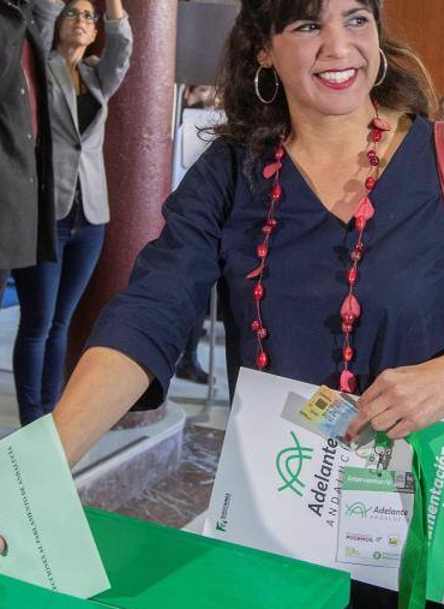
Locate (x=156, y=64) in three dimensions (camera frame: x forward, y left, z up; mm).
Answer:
(4076, 243, 893)

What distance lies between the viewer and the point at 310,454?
52.9 inches

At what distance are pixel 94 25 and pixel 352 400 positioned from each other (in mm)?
2866

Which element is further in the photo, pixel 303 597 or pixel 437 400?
pixel 437 400

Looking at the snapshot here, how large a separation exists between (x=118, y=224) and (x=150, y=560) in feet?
10.3

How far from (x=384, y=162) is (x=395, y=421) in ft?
1.34

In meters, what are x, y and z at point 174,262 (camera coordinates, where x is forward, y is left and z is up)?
(1.46, 0.06, 0.06)

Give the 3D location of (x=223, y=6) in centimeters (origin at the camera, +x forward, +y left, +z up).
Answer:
(514, -1, 140)

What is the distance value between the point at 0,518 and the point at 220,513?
420 millimetres

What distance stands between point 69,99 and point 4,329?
3189mm

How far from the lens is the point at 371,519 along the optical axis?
134cm

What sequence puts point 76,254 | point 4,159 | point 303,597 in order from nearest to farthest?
point 303,597
point 4,159
point 76,254

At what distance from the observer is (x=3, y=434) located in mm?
4153

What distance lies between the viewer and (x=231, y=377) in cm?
155

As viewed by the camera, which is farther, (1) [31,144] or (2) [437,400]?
(1) [31,144]

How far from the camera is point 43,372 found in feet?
13.2

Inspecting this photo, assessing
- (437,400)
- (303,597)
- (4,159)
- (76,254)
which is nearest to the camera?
(303,597)

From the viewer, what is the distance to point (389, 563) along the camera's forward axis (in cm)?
135

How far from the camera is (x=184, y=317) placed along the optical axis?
1.44 m

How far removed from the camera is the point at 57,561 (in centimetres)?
101

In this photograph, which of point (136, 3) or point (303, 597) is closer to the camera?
point (303, 597)

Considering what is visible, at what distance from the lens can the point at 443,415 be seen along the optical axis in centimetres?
127

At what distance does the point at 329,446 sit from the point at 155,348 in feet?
0.82
